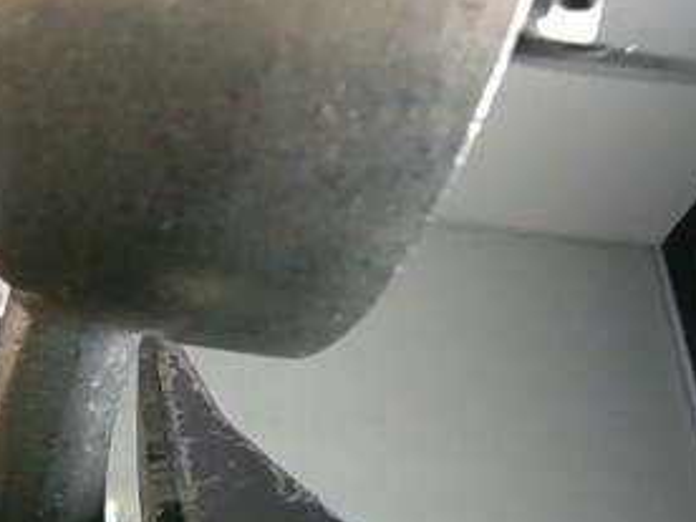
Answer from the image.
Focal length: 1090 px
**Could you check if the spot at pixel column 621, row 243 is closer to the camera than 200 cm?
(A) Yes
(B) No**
B

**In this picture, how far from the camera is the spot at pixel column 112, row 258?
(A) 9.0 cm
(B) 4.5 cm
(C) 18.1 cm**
A

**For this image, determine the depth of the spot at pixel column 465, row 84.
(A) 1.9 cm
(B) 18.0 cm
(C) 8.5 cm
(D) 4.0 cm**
C

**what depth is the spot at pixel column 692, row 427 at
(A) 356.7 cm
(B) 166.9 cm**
A

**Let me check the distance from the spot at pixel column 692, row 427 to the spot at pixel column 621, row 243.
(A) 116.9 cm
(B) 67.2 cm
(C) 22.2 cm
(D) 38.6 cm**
B

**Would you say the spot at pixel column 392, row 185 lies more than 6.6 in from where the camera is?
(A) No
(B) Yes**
A

